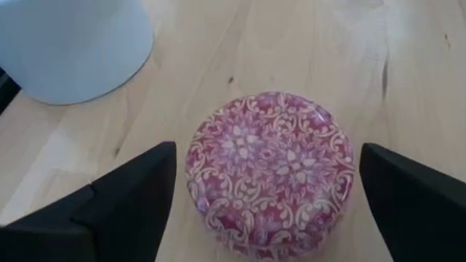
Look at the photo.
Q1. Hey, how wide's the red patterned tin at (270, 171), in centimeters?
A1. I'd say 5.3 centimeters.

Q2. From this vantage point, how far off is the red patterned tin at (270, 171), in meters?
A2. It's about 0.108 meters away.

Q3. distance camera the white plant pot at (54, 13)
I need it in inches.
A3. Approximately 6.6 inches.

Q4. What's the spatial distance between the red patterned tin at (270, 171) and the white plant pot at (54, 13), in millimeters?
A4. The distance is about 134 millimeters.

